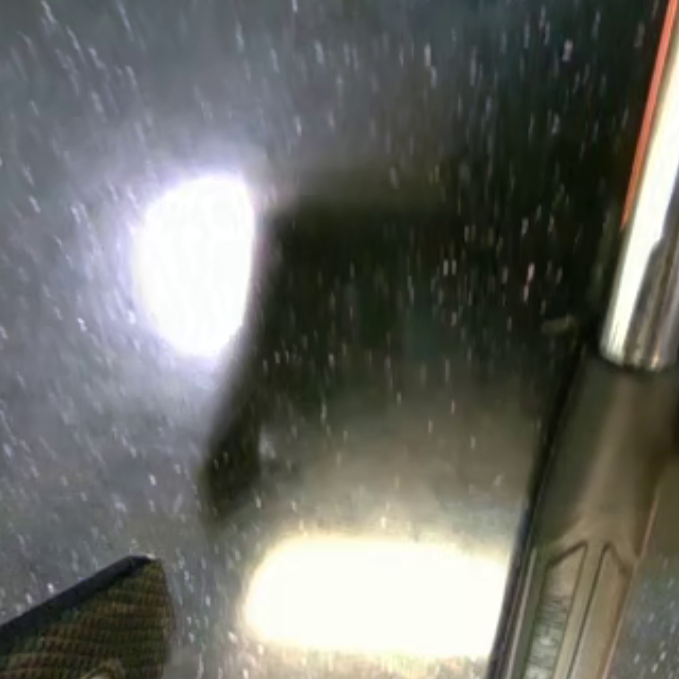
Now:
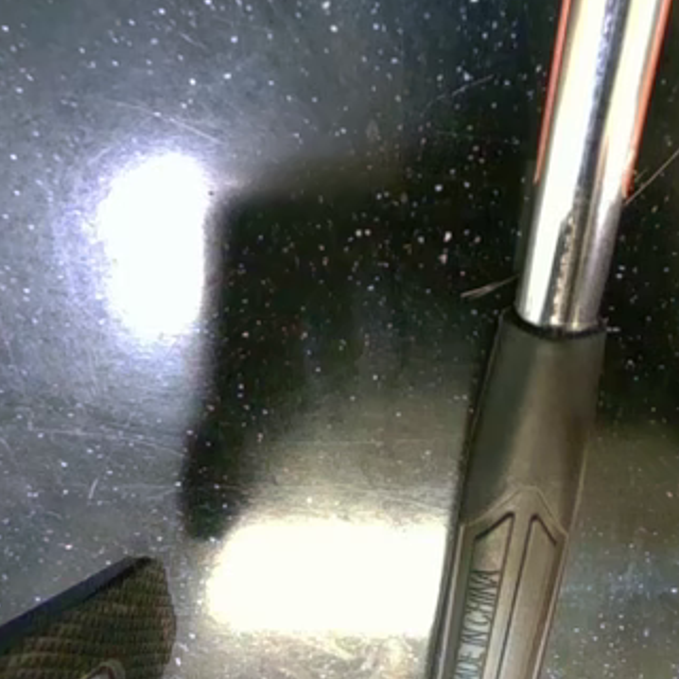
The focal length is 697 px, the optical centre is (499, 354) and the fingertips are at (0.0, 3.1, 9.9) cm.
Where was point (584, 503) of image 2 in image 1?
[652, 534]
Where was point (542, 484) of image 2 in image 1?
[616, 515]
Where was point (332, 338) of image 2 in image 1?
[407, 362]
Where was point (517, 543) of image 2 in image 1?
[589, 570]
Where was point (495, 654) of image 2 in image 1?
out of view
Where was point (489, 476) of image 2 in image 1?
[564, 505]
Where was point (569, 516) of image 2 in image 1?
[640, 547]
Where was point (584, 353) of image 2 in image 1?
[663, 390]
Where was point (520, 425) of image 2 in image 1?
[598, 457]
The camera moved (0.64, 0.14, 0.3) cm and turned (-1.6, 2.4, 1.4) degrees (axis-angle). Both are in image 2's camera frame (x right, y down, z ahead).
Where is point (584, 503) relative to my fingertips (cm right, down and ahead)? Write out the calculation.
In image 1: (652, 534)
Lens distortion: small
Corrected for the turn = (652, 534) rotated by (1.6, -2.4, -1.4) degrees = (625, 509)
Parallax in x = 625 - 584 = 41 px
Pixels from centre = 625 - 499 = 126 px
Depth = (focal length * move right - pixels from centre * move ahead) / parallax = (697 * 0.64 - 126 * 0.3) / 41 = (446.08 - 37.8) / 41 = 408.28 / 41 = 10.0 cm
Right of the camera = (x - centre x) * depth / focal length = (584 - 499) * 10.0 / 697 = 1.2 cm
Down from the camera = (y - centre y) * depth / focal length = (503 - 354) * 10.0 / 697 = 2.1 cm
From the fingertips = (right, down, depth) - fingertips = (1.2, 2.1, 10.0) - (0.0, 3.1, 9.9) = (1.2, -1.0, 0.1) cm
Between the fingers? yes
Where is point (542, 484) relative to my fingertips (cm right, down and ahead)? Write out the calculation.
In image 1: (616, 515)
Lens distortion: small
Corrected for the turn = (616, 515) rotated by (1.6, -2.4, -1.4) degrees = (589, 491)
Parallax in x = 589 - 542 = 47 px
Pixels from centre = 589 - 499 = 90 px
Depth = (focal length * move right - pixels from centre * move ahead) / parallax = (697 * 0.64 - 90 * 0.3) / 47 = (446.08 - 27) / 47 = 419.08 / 47 = 8.9 cm
Right of the camera = (x - centre x) * depth / focal length = (542 - 499) * 8.9 / 697 = 0.5 cm
Down from the camera = (y - centre y) * depth / focal length = (484 - 354) * 8.9 / 697 = 1.7 cm
From the fingertips = (right, down, depth) - fingertips = (0.5, 1.7, 8.9) - (0.0, 3.1, 9.9) = (0.5, -1.4, -1.0) cm
Between the fingers? maybe
